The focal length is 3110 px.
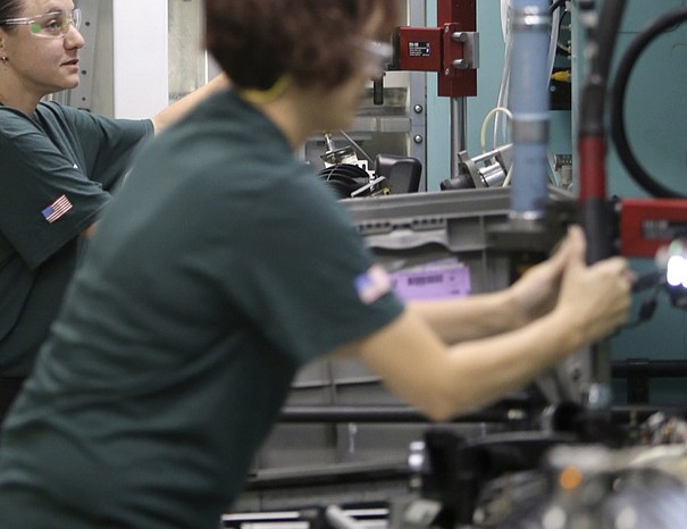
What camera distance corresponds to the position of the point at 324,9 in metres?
3.00

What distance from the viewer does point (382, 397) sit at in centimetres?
464

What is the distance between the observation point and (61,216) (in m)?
5.34

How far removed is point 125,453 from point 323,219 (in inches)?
11.8

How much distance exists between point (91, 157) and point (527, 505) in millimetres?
3105

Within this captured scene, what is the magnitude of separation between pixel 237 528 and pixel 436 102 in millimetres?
6442

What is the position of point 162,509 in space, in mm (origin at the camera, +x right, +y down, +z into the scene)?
(-175, 238, 3028)

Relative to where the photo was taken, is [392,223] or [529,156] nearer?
[529,156]

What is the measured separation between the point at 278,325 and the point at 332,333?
0.05 meters

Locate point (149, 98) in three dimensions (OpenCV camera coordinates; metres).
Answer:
(-0.47, -0.41, 7.60)

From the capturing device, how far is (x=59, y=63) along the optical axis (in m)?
5.80

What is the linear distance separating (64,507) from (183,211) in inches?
12.5

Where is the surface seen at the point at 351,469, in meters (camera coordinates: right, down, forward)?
(0.01, 0.29, 4.35)

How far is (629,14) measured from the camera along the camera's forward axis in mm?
5844

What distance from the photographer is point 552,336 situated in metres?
3.17

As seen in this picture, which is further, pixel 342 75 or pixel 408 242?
pixel 408 242

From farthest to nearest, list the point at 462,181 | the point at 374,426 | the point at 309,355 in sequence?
the point at 462,181 → the point at 374,426 → the point at 309,355

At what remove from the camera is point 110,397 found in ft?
9.88

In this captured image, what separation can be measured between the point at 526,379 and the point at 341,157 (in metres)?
5.52

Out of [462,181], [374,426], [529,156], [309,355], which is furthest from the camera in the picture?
[462,181]

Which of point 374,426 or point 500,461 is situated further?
point 374,426

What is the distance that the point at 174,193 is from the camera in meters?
2.99

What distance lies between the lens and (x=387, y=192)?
20.8 feet
